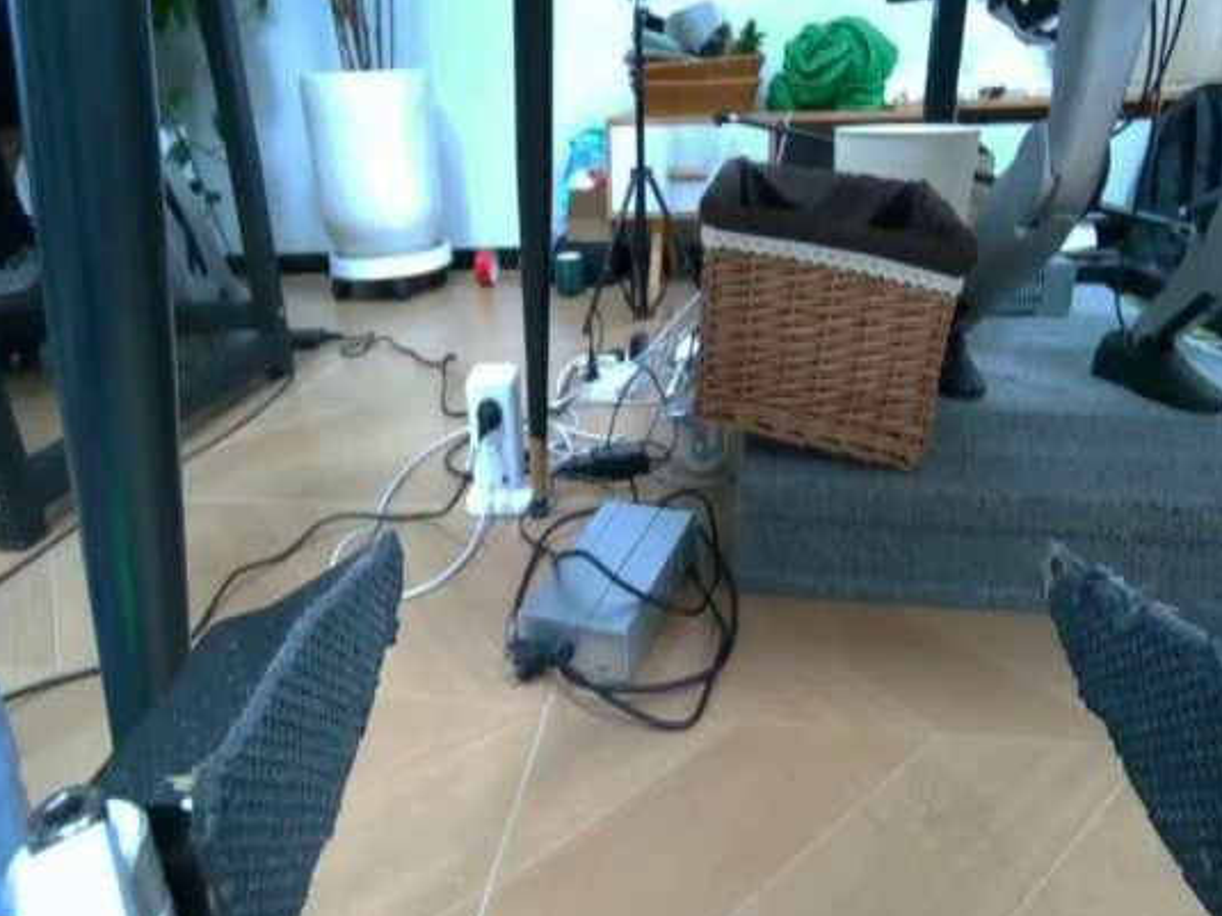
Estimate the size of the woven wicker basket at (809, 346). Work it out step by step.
Physical size ~ 28.0 cm
Edge pixels: (703, 324), (938, 373)
Size in pixels = sqrt((938 - 703)**2 + (373 - 324)**2) = 240 px
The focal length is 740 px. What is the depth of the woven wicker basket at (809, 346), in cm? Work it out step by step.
Depth = focal length * physical size / size in pixels = 740 * 28.0 / 240 = 86.3 cm
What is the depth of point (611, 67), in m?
2.399
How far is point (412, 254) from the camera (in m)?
2.275
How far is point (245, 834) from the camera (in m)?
0.076
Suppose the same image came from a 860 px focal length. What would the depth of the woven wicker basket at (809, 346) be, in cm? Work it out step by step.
Depth = focal length * physical size / size in pixels = 860 * 28.0 / 240 = 100.3 cm
